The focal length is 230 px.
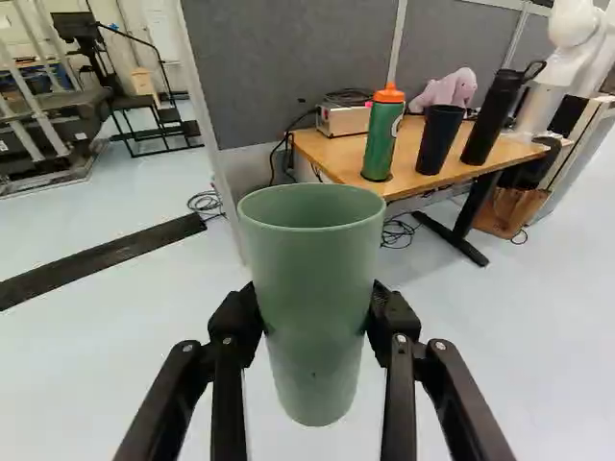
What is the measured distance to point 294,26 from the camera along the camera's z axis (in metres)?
0.78

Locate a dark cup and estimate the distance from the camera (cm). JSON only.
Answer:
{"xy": [440, 140], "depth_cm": 57.4}

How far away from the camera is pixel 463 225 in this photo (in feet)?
4.22

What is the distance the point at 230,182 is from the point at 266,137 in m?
0.24

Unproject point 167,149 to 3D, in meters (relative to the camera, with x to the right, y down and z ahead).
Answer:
(-1.717, -1.054, 2.649)

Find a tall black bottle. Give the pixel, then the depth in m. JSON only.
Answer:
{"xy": [493, 114], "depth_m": 0.603}

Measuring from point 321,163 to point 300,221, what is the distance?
1.912ft

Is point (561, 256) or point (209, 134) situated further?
point (561, 256)

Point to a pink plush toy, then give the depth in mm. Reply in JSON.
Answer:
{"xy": [448, 90], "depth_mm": 969}

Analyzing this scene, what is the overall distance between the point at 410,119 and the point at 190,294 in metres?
1.35

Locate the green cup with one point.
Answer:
(312, 279)

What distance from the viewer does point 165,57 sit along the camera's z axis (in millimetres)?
4260

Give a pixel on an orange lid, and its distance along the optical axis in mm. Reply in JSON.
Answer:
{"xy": [388, 95], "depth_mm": 490}

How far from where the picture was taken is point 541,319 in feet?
3.39

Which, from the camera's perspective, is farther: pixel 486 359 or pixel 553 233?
pixel 553 233

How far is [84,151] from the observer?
2.31m

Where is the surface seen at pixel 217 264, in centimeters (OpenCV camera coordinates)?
(-53.8, 13.6, 126.0)

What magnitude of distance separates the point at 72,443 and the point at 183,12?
1.34 metres

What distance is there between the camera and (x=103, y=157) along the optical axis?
2527mm

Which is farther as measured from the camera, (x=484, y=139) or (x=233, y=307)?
(x=484, y=139)

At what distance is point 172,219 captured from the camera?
5.266 feet

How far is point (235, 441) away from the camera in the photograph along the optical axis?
80 mm
